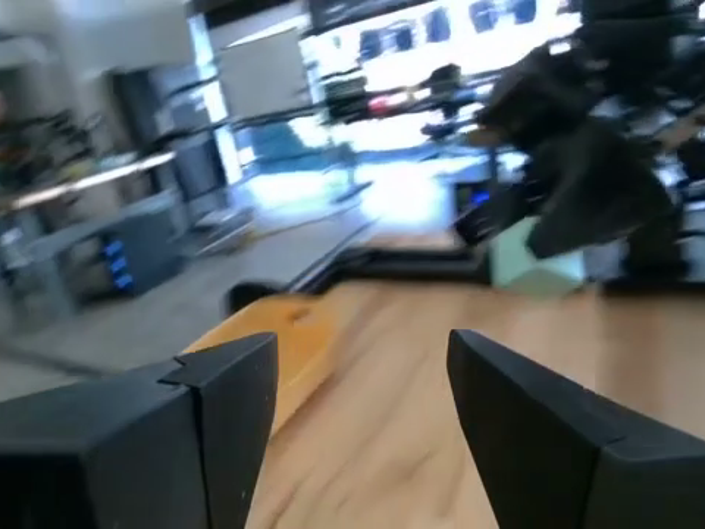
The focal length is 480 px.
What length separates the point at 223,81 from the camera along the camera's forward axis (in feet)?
15.12

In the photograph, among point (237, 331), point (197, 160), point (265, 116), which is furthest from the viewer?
point (265, 116)

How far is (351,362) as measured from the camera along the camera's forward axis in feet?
1.52

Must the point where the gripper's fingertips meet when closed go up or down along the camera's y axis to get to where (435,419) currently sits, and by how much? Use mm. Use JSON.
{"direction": "down", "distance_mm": 98}

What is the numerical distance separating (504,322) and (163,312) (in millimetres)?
2741

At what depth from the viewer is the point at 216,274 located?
132.91 inches

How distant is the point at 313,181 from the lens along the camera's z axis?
15.449 feet

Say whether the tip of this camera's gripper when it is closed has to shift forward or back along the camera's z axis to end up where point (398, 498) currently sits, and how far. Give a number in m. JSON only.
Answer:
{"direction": "forward", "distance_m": 0.194}

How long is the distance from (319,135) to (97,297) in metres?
2.46

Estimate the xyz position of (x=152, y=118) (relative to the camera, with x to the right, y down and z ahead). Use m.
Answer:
(-1.600, -1.164, 3.679)

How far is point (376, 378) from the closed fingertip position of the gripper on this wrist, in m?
0.33

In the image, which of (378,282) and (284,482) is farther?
(378,282)

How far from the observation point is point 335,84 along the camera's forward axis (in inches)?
170.60

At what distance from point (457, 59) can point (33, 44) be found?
3.41 metres

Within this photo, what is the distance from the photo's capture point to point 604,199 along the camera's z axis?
0.792 ft

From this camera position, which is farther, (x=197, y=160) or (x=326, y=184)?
(x=326, y=184)

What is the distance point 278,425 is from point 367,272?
0.30 meters

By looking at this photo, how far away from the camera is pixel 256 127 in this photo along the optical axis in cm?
467.2

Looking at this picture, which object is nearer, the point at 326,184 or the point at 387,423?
the point at 387,423

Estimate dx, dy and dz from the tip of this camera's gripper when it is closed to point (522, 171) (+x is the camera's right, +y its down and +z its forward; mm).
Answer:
(103, -79, 197)

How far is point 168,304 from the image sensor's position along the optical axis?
2987 mm

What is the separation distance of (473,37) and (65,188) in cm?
328.1

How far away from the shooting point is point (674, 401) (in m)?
0.35

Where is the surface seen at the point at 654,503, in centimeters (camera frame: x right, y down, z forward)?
(3.1, 2.5, 5.1)

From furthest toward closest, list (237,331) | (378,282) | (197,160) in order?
1. (197,160)
2. (378,282)
3. (237,331)

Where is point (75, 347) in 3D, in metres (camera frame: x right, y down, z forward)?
(-1.586, 0.475, 2.597)

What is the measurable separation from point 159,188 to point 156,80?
35.20 inches
